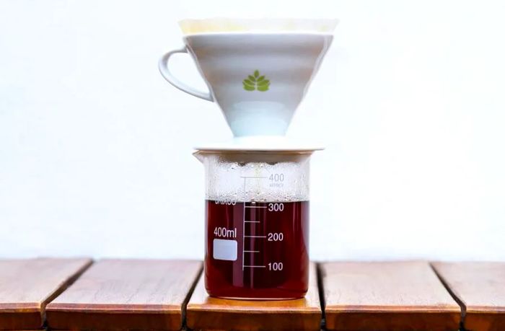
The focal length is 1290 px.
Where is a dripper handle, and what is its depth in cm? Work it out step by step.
Position in the image: (177, 81)
Edges: (161, 56), (208, 100)
Apparent span = sqrt((208 - 161)^2 + (100 - 56)^2) = 64 px
Physical span: about 5.1 cm
Distance = focal length * physical span / apparent span = 1290 * 5.1 / 64 = 102.8 cm
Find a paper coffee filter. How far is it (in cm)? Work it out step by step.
Position in the image: (257, 25)
Edges: (180, 25), (337, 22)
Apparent span = sqrt((337 - 180)^2 + (25 - 22)^2) = 157 px
Physical span: about 11.6 cm
Distance = focal length * physical span / apparent span = 1290 * 11.6 / 157 = 95.3 cm
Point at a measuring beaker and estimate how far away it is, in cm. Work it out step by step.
Position in the image: (257, 224)
Edges: (254, 152), (258, 298)
Apparent span = sqrt((258 - 254)^2 + (298 - 152)^2) = 146 px
Physical span: about 11.0 cm
Distance = focal length * physical span / apparent span = 1290 * 11.0 / 146 = 97.2 cm
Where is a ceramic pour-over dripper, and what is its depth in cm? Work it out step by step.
Position in the image: (254, 68)
Edges: (160, 71), (319, 65)
Apparent span = sqrt((319 - 160)^2 + (71 - 65)^2) = 159 px
Physical span: about 11.9 cm
Distance = focal length * physical span / apparent span = 1290 * 11.9 / 159 = 96.5 cm
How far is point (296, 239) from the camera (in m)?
0.980
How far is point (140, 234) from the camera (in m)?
1.206
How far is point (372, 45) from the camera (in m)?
1.179
